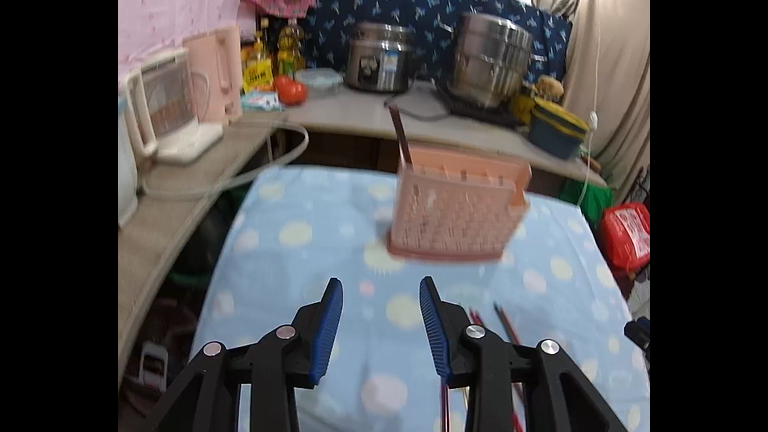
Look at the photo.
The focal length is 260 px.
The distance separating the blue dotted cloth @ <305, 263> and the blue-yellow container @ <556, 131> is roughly 78.1cm.
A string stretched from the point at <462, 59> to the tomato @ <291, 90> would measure 54.3cm.
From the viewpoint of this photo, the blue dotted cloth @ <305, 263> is 33.3cm away.
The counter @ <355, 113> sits 66.8cm from the camera.
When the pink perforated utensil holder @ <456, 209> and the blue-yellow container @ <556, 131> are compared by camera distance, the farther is the blue-yellow container.
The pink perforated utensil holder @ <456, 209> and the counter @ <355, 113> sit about 49.1cm from each other.
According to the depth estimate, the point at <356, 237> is 38.0cm from the camera.
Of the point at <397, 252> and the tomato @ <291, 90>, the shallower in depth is the point at <397, 252>.
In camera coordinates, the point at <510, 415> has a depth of 4.1cm.
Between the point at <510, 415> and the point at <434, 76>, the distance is 125.0cm.
